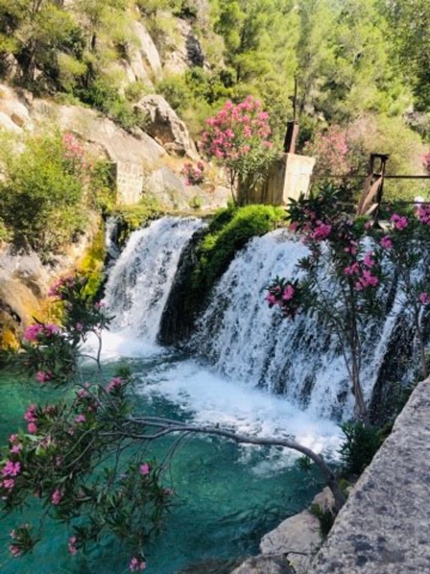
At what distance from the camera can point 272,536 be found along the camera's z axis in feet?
13.9

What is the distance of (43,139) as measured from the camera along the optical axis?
12844mm

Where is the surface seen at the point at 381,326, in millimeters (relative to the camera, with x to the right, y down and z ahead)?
(2557, 609, 7105)

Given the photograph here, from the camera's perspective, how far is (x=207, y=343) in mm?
10367

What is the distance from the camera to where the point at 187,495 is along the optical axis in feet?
17.9

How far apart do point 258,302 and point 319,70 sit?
96.3ft

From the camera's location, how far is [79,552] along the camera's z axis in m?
4.49

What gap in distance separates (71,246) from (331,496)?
10.4 meters

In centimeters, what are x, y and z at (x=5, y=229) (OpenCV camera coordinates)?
(-524, -143, 1160)

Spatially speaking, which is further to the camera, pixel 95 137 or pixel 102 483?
pixel 95 137

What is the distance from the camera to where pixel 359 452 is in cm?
415

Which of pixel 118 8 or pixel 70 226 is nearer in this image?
pixel 70 226

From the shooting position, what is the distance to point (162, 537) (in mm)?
4715

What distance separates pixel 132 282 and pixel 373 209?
670cm

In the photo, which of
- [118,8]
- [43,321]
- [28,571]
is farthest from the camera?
[118,8]

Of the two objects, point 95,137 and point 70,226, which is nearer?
point 70,226

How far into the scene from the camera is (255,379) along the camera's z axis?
29.0 ft

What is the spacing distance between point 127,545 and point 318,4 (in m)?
39.8

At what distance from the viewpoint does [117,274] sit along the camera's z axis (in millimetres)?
12977

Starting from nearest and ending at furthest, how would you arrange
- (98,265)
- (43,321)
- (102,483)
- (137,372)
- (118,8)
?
(102,483), (137,372), (43,321), (98,265), (118,8)

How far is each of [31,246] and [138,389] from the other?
19.0 feet

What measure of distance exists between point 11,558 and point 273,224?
26.0 feet

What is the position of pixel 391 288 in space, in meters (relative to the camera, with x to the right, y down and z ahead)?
(2.73, 0.03, 7.15)
